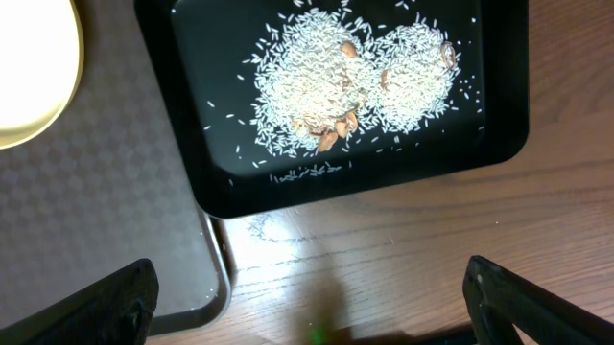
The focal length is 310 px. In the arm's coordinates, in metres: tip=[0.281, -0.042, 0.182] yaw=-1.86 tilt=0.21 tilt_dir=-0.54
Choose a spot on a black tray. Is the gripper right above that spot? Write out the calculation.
Black tray: at (201, 33)
Going straight down, the gripper lands at: (294, 160)
Error right in the image: about -0.075 m
Error up in the image: about 0.106 m
Image right, in the arm's axes = (cos(yaw), sin(yaw)) = (cos(-1.86), sin(-1.86)) = (-0.285, -0.958)
Image up, in the arm's axes = (-sin(yaw), cos(yaw)) = (0.958, -0.285)
Move = error right * image right + error up * image up = -0.075 * (-0.285, -0.958) + 0.106 * (0.958, -0.285) = (0.123, 0.042) m
Goal = tip + move = (0.281, -0.042) + (0.123, 0.042) = (0.404, 0.000) m
Distance to move = sqrt(0.123^2 + 0.042^2) = 0.130 m
Lined up (within 0.02 m)? 0.130 >= 0.02, so no
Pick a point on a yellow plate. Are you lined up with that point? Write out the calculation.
Yellow plate: at (41, 34)
Going straight down, the gripper lands at: (294, 160)
Error right in the image: about -0.199 m
Error up in the image: about 0.103 m
Image right, in the arm's axes = (cos(yaw), sin(yaw)) = (cos(-1.86), sin(-1.86)) = (-0.285, -0.958)
Image up, in the arm's axes = (-sin(yaw), cos(yaw)) = (0.958, -0.285)
Move = error right * image right + error up * image up = -0.199 * (-0.285, -0.958) + 0.103 * (0.958, -0.285) = (0.155, 0.161) m
Goal = tip + move = (0.281, -0.042) + (0.155, 0.161) = (0.436, 0.119) m
Distance to move = sqrt(0.155^2 + 0.161^2) = 0.223 m
Lined up (within 0.02 m)? 0.223 >= 0.02, so no
